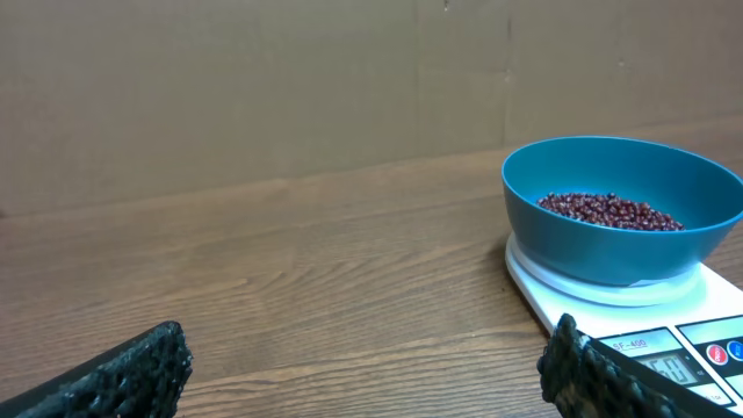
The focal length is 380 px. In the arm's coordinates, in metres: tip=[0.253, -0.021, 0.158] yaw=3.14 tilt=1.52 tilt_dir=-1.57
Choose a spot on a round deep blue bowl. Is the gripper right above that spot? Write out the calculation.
Round deep blue bowl: at (656, 174)
Spot straight below the gripper: below the image
Error right in the image ≈ 0.254 m
Error up in the image ≈ 0.247 m
Image right, in the arm's axes = (cos(yaw), sin(yaw)) = (cos(3.14), sin(3.14)) = (-1.000, 0.002)
Image up, in the arm's axes = (-sin(yaw), cos(yaw)) = (-0.002, -1.000)
Move = error right × image right + error up × image up = 0.254 × (-1.000, 0.002) + 0.247 × (-0.002, -1.000) = (-0.254, -0.246) m
New position = tip + move = (0.253, -0.021) + (-0.254, -0.246) = (-0.001, -0.267) m
Distance to move = √((-0.254)² + (-0.246)²) = 0.354 m
Lined up (within 0.02 m)? 0.354 ≥ 0.02, so no
